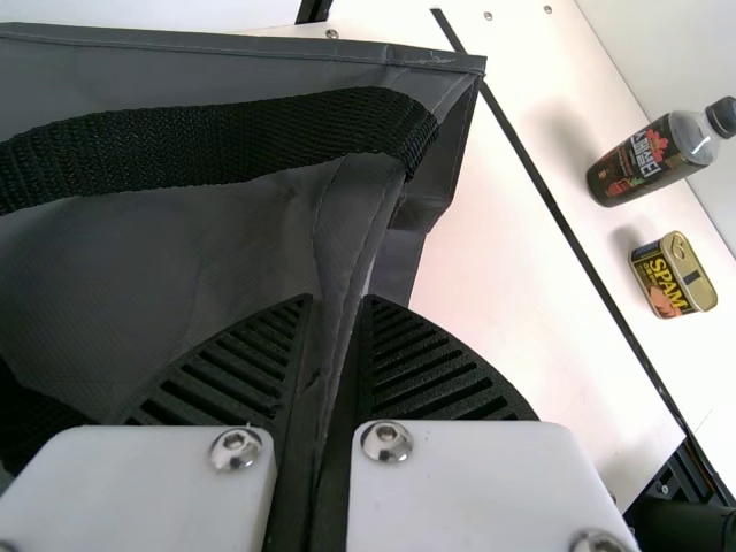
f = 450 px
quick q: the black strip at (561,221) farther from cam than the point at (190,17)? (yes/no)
Yes.
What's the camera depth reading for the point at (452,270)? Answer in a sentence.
The range from the camera to the point at (452,270) is 45.2 centimetres.
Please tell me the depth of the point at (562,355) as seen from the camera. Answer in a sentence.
Seen from the camera, the point at (562,355) lies at a depth of 47.7 centimetres.
